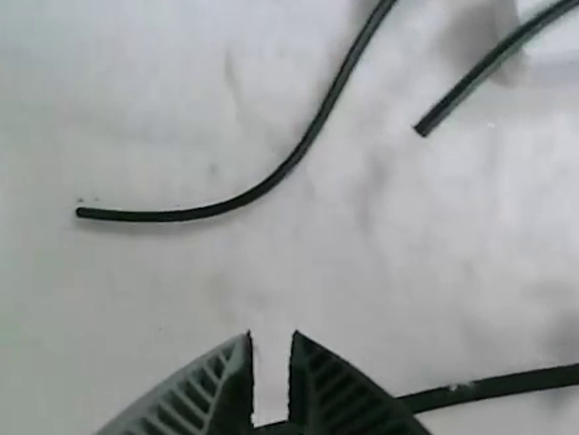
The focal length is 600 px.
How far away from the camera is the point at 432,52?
0.507ft

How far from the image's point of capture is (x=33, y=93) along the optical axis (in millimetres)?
168

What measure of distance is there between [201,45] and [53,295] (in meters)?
0.079

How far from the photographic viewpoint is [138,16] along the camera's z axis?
0.545ft

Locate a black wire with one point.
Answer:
(496, 386)

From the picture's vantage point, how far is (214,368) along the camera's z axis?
119 mm

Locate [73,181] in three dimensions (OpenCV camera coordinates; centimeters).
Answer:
(-5.9, -1.0, 16.5)

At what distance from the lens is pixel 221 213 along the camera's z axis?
156mm

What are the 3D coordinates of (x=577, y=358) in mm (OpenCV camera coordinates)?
(69, 34, 145)

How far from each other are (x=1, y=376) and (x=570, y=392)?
147 mm

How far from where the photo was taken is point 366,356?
15.1 cm

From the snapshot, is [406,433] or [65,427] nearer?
[406,433]

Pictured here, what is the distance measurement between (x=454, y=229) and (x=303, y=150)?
0.042 m

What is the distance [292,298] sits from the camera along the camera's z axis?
0.505 ft

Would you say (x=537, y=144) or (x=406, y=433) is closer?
(x=406, y=433)

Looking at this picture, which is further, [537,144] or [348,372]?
[537,144]

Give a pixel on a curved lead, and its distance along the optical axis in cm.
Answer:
(261, 184), 15.5 cm

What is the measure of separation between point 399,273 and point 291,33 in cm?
6.8

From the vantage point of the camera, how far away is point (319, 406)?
10.7 cm
